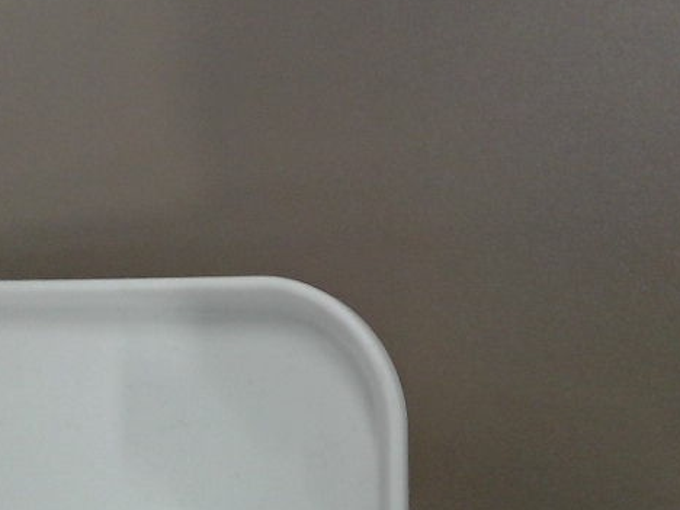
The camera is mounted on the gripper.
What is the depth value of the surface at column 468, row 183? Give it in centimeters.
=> 20.5cm.
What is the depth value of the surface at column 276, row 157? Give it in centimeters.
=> 22.1cm.
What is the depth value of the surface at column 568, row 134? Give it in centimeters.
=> 19.9cm.
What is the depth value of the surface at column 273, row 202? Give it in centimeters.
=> 22.0cm.
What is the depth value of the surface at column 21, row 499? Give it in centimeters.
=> 19.3cm.
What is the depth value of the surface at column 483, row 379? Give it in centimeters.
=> 20.1cm.
